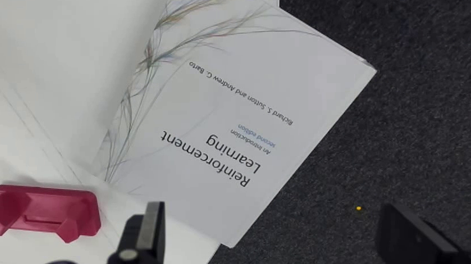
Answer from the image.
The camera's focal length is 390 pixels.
<question>Quick check: width of the white paperback at [246, 86]? Measure in centimetres. A rough figure will do.</question>
<answer>18 cm</answer>
<question>What's the depth to the white paperback at [246, 86]? Measure in centimetres. A rough figure will do.</question>
<answer>35 cm</answer>
